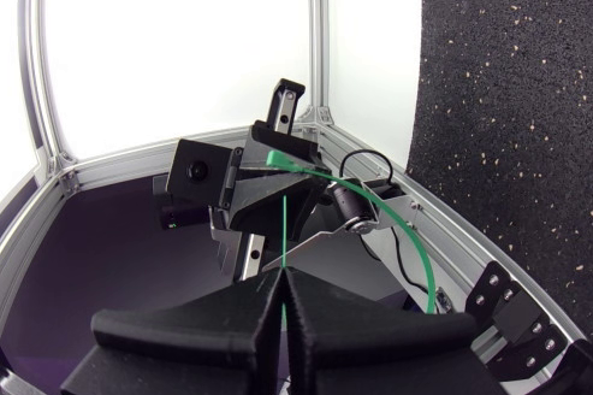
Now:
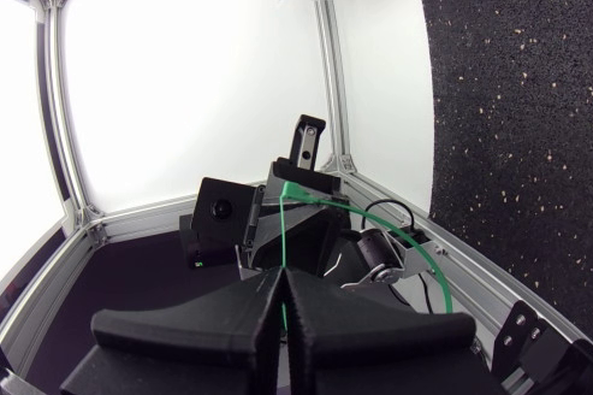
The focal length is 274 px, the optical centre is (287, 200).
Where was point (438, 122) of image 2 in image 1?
[423, 80]
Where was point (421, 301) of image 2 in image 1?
[392, 257]
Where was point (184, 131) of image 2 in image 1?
[162, 75]
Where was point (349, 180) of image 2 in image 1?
[326, 131]
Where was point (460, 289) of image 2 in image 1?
[433, 246]
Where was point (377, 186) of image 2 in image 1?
[355, 139]
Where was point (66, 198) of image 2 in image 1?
[39, 145]
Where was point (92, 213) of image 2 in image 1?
[64, 160]
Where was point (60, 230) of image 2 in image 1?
[32, 179]
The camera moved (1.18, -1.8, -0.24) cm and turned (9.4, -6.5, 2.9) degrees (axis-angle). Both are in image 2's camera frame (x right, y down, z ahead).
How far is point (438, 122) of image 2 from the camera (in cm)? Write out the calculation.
Same point in image 1: (423, 80)
Lens distortion: too large to triangulate
Depth ≈ 35.3 cm
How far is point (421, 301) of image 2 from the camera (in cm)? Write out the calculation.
Same point in image 1: (392, 257)
Lens distortion: too large to triangulate
Depth ≈ 49.6 cm
